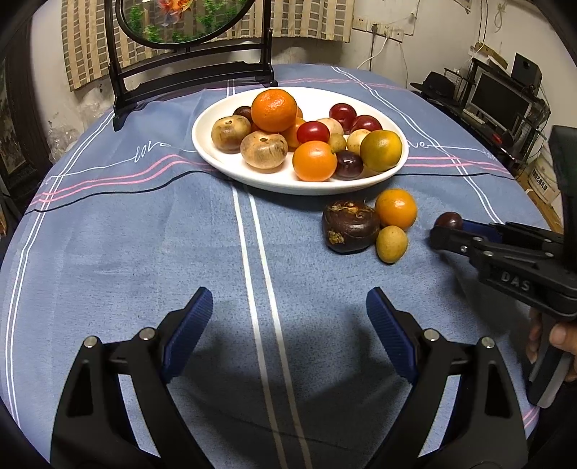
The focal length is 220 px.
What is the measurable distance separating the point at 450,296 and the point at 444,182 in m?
0.159

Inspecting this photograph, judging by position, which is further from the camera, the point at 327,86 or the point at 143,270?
the point at 327,86

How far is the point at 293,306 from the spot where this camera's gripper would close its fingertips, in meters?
0.016

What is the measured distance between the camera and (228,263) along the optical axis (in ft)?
0.506

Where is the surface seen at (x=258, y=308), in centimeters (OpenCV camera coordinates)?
(-1.9, 5.1, 13.4)

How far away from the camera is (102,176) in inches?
8.24

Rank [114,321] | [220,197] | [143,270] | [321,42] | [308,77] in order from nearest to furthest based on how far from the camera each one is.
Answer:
[114,321], [143,270], [220,197], [308,77], [321,42]

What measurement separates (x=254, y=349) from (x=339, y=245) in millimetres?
92

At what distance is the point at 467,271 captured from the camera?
0.498 feet

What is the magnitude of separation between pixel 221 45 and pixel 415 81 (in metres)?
1.163

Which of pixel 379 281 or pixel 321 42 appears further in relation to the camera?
pixel 321 42

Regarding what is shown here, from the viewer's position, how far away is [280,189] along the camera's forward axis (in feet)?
0.567

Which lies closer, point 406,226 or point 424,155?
point 406,226

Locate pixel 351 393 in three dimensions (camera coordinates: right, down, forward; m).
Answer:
(0.037, 0.098, 0.101)

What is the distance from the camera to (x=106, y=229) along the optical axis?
16.1cm

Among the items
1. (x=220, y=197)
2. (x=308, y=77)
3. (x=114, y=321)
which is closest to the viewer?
(x=114, y=321)

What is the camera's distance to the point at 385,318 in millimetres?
89

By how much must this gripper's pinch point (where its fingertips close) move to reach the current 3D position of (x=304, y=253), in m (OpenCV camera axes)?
(0.012, -0.016, 0.033)

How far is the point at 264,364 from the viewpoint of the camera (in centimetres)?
11.3

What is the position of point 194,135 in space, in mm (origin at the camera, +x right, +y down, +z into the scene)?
(-98, -98, 203)

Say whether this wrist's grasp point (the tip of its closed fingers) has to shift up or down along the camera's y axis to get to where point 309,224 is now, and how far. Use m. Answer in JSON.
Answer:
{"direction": "up", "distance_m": 0.038}

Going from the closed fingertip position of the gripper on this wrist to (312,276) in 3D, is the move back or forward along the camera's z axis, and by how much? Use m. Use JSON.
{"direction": "forward", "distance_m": 0.022}

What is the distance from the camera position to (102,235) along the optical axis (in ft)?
0.516

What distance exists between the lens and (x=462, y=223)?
0.150 m

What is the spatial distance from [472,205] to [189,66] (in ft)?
3.911

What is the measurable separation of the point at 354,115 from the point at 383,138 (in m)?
0.104

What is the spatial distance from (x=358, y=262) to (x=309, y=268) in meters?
0.038
